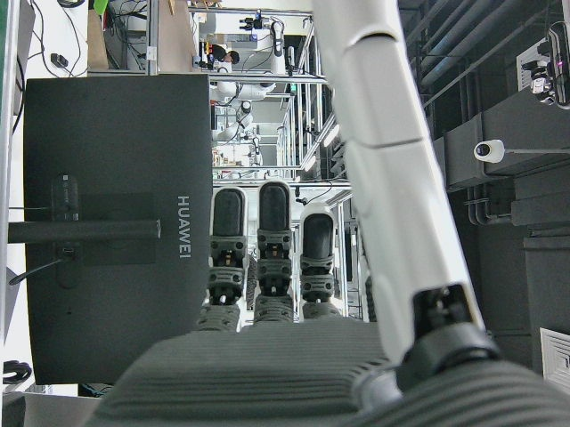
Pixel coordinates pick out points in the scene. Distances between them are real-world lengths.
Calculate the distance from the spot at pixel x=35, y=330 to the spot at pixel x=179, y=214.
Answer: 0.314 m.
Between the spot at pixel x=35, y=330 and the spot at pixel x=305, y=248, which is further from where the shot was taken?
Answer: The spot at pixel x=35, y=330.
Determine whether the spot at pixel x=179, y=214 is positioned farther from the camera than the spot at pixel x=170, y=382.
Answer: Yes.
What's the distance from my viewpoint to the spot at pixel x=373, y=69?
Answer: 0.105 m.
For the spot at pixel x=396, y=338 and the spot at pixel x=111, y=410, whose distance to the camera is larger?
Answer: The spot at pixel x=111, y=410.
